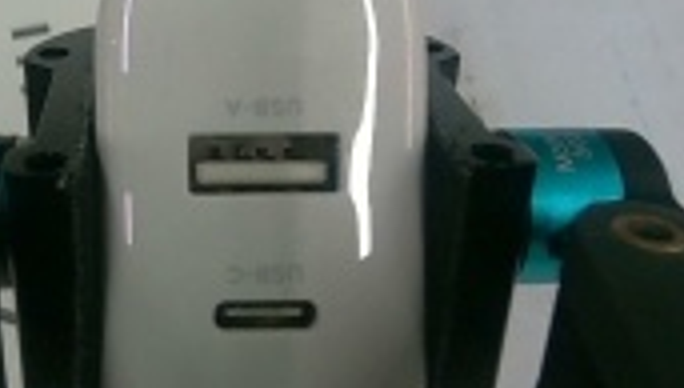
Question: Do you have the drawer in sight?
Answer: no

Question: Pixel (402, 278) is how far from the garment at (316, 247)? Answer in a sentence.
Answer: I'd need a view that shows the garment, and this one doesn't.

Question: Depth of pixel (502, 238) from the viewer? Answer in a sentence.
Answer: That's 0.092 m.

